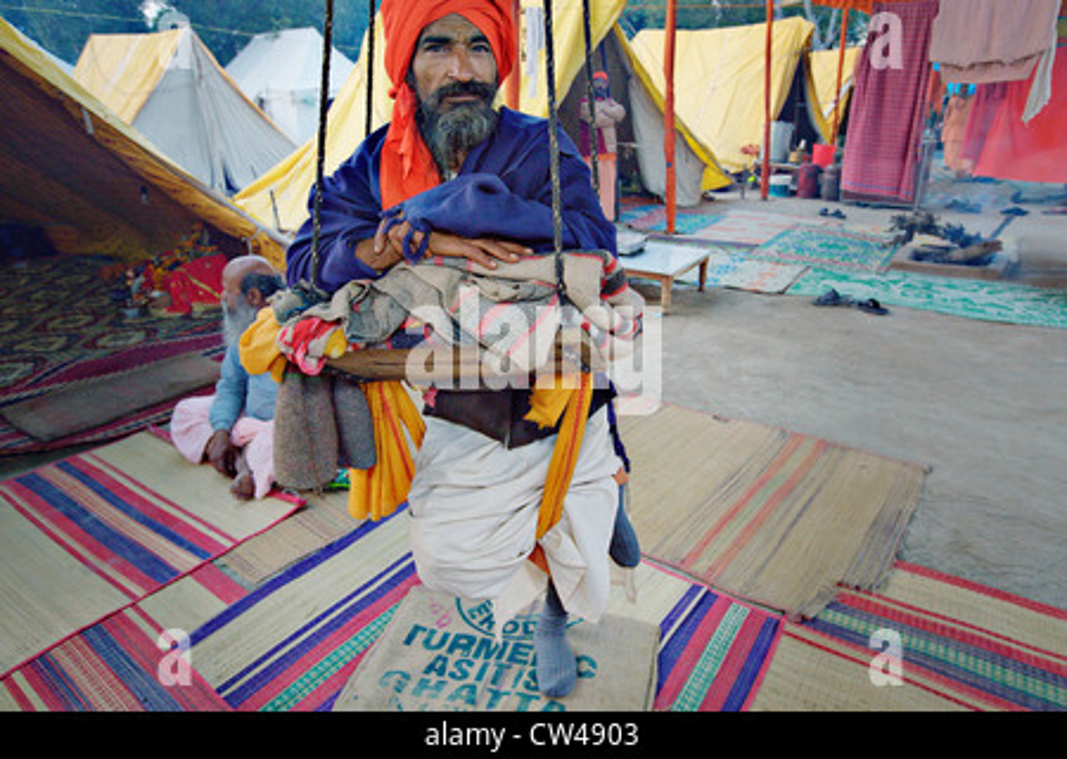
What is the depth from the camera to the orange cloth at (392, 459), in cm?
144.6
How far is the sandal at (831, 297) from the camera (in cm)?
546.9
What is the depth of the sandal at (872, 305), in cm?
527.1
